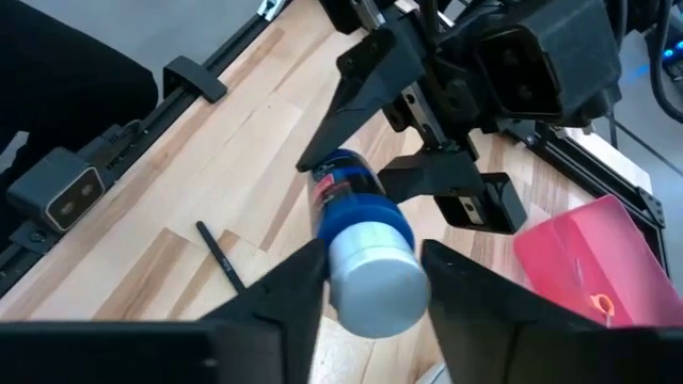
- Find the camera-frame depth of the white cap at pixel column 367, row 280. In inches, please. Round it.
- 3 in
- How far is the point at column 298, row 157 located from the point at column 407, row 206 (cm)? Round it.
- 14 cm
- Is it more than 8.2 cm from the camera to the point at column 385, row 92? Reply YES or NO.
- YES
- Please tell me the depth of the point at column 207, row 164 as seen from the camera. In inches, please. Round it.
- 13 in
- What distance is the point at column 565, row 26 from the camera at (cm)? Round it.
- 14 cm
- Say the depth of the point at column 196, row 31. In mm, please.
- 1509 mm
